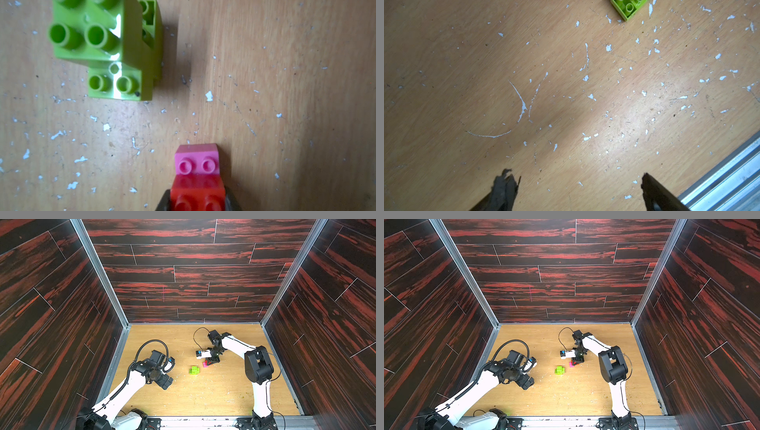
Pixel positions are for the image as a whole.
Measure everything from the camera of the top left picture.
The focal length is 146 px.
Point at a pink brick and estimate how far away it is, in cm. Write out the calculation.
Position in the image: (197, 161)
Edges: (175, 160), (218, 158)
Apparent span = sqrt((218 - 175)^2 + (160 - 158)^2) = 43 px
Physical span ≈ 2.8 cm
Depth = focal length * physical span / apparent span = 146 * 2.8 / 43 = 9.5 cm
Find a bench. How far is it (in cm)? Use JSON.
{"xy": [297, 98], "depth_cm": 11.4}
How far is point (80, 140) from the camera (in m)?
0.13
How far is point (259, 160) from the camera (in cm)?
11.9
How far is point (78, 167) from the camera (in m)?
0.13
